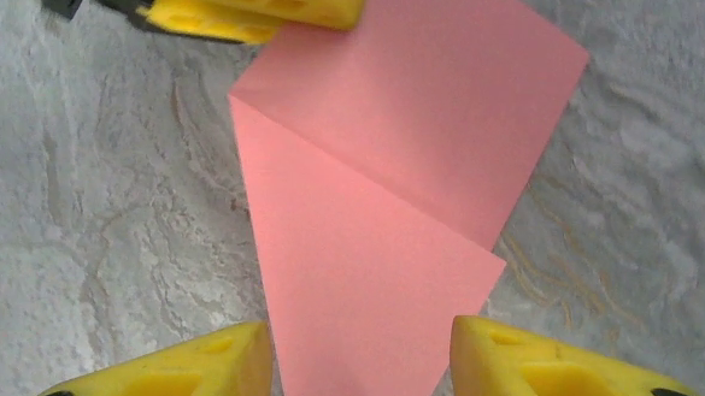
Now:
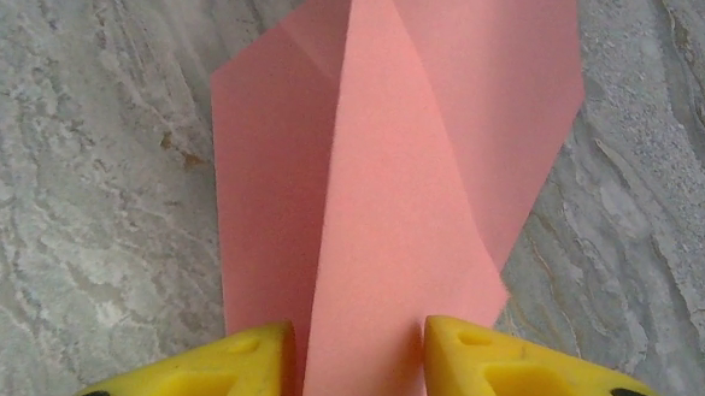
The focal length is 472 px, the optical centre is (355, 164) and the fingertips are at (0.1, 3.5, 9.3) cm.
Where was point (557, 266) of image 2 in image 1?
[571, 217]
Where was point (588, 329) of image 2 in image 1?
[615, 267]
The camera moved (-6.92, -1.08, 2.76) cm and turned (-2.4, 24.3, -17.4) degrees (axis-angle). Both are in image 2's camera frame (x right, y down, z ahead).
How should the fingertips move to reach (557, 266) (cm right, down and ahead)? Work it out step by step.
Match in image 1: (571, 217)
Lens distortion: small
Corrected for the turn = (571, 217) rotated by (2.4, -24.3, 17.4) degrees = (340, 221)
Parallax in x = 340 - 557 = -217 px
Pixels from centre = 340 - 355 = -15 px
Depth = (focal length * move right - pixels from centre * move ahead) / parallax = (472 * (-6.92) - (-15) * 2.76) / (-217) = (-3266.24 - (-41.4)) / (-217) = -3224.84 / (-217) = 14.9 cm
Right of the camera = (x - centre x) * depth / focal length = (557 - 355) * 14.9 / 472 = 6.4 cm
Down from the camera = (y - centre y) * depth / focal length = (266 - 164) * 14.9 / 472 = 3.2 cm
From the fingertips = (right, down, depth) - fingertips = (6.4, 3.2, 14.9) - (0.1, 3.5, 9.3) = (6.3, -0.3, 5.6) cm
If I closed now, would that point be between the fingertips? no
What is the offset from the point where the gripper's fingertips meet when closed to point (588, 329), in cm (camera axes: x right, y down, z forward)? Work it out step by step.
Match in image 1: (615, 267)
Lens distortion: small
Corrected for the turn = (615, 267) rotated by (2.4, -24.3, 17.4) degrees = (361, 272)
Parallax in x = 361 - 588 = -227 px
Pixels from centre = 361 - 355 = 6 px
Depth = (focal length * move right - pixels from centre * move ahead) / parallax = (472 * (-6.92) - 6 * 2.76) / (-227) = (-3266.24 - 16.56) / (-227) = -3282.8 / (-227) = 14.5 cm
Right of the camera = (x - centre x) * depth / focal length = (588 - 355) * 14.5 / 472 = 7.2 cm
Down from the camera = (y - centre y) * depth / focal length = (329 - 164) * 14.5 / 472 = 5.1 cm
From the fingertips = (right, down, depth) - fingertips = (7.2, 5.1, 14.5) - (0.1, 3.5, 9.3) = (7.1, 1.6, 5.2) cm
If I closed now, would that point be between the fingertips? no
